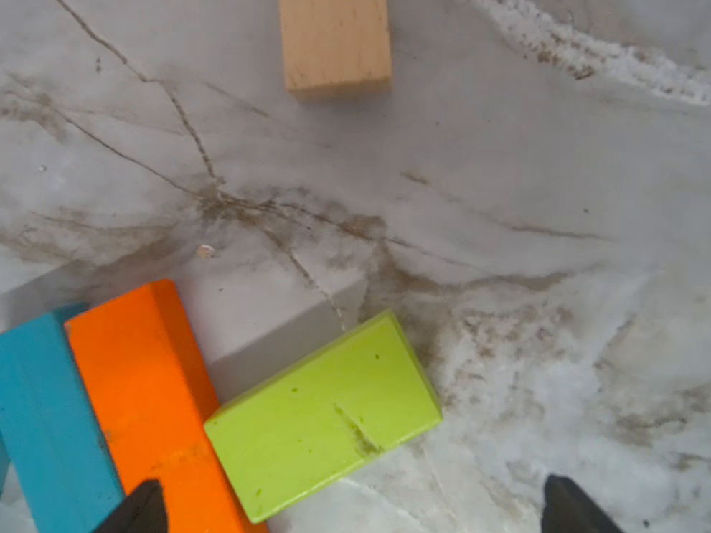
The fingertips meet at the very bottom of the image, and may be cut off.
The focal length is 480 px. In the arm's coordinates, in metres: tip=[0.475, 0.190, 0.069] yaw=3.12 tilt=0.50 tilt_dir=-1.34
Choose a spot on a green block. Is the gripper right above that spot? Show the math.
Green block: at (350, 404)
Spot straight below the gripper: (378, 435)
Offset right in the image ≈ -0.008 m
Offset up in the image ≈ 0.008 m
Image right, in the arm's axes = (cos(yaw), sin(yaw)) = (cos(3.12), sin(3.12)) = (-1.000, 0.022)
Image up, in the arm's axes = (-sin(yaw), cos(yaw)) = (-0.022, -1.000)
Move = offset right × image right + offset up × image up = -0.008 × (-1.000, 0.022) + 0.008 × (-0.022, -1.000) = (0.008, -0.008) m
Goal = tip + move = (0.475, 0.190) + (0.008, -0.008) = (0.483, 0.182) m
Length of the move = √(0.008² + (-0.008)²) = 0.011 m
Lined up (within 0.02 m)? 0.011 < 0.02, so yes
